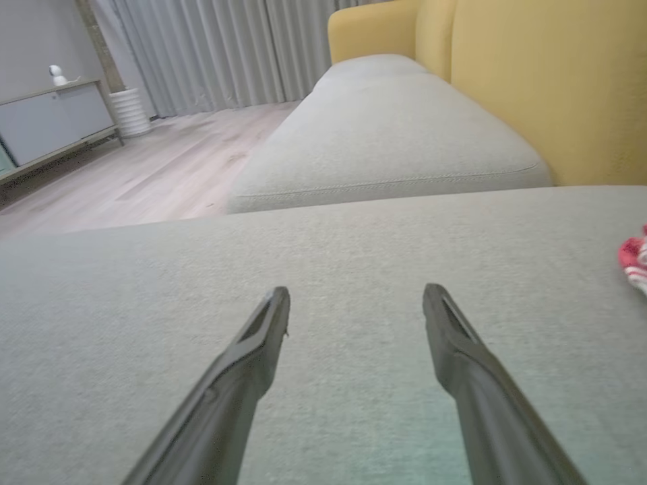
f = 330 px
deeper of the spot at [332, 379] and the yellow backrest located at [594, 87] - The yellow backrest located at [594, 87].
deeper of the spot at [101, 72] and the spot at [378, 38] - The spot at [101, 72].
the spot at [173, 141] ↔ the yellow backrest located at [594, 87] distance - 2.7 meters.
the spot at [101, 72] to the spot at [378, 38] dist - 2.4 meters.
the spot at [274, 29] observed depth - 3.2 meters.
sensor-to-spot at [173, 141] distance - 2.7 meters.
closer one (the spot at [111, 269], the spot at [283, 38]) - The spot at [111, 269].
